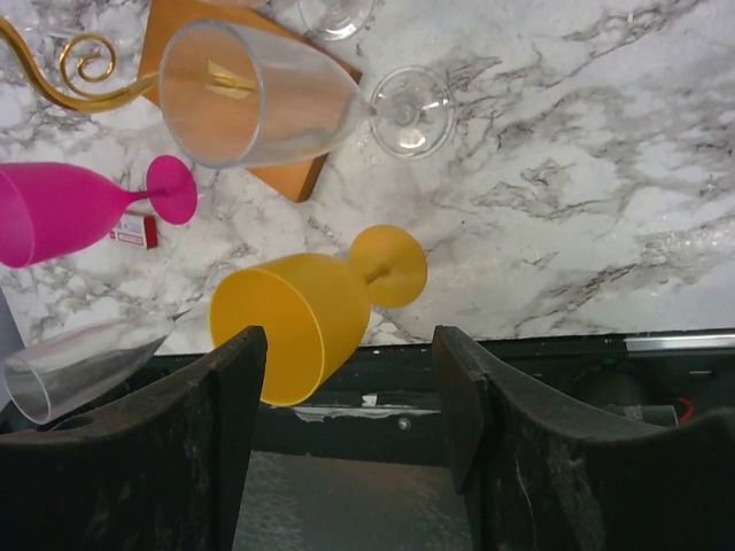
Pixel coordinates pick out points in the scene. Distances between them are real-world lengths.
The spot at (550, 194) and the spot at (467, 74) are 0.105 meters apart.
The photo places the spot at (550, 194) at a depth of 0.321 meters.
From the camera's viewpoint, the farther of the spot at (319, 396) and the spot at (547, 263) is the spot at (319, 396).
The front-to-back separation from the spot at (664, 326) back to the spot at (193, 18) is 0.075 meters.
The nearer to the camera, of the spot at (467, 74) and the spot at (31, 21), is the spot at (467, 74).
